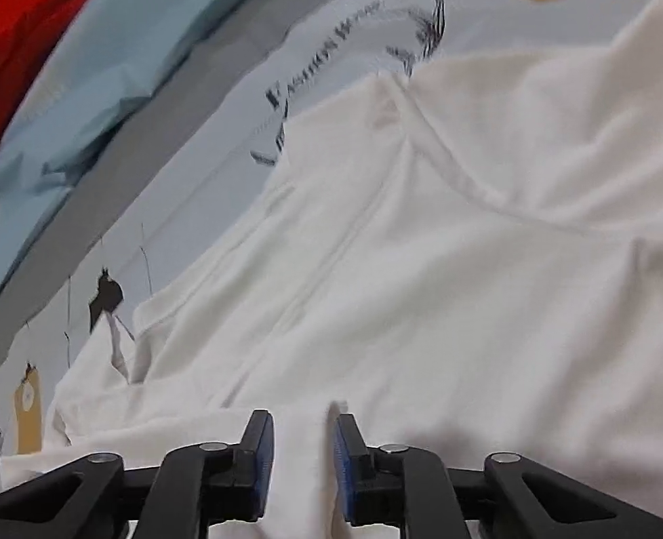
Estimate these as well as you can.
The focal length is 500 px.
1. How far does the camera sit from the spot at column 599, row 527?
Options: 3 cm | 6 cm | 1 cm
6 cm
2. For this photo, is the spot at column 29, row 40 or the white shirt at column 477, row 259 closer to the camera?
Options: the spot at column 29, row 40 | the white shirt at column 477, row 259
the white shirt at column 477, row 259
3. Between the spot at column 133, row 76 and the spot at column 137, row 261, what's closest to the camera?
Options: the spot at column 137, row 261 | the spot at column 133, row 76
the spot at column 137, row 261
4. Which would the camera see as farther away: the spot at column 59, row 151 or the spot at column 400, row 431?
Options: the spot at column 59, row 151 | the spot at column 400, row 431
the spot at column 59, row 151
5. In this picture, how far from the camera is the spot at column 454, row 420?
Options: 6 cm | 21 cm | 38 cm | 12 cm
21 cm
